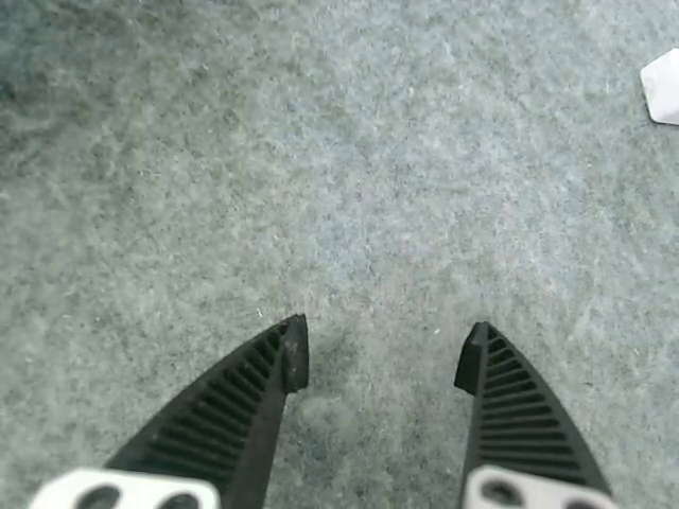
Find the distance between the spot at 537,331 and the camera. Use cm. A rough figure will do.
17 centimetres
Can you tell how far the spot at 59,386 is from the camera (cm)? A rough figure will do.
13 centimetres
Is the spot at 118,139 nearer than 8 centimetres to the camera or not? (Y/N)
N
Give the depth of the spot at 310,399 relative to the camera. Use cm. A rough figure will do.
15 centimetres
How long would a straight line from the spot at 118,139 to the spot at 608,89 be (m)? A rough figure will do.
0.20 metres
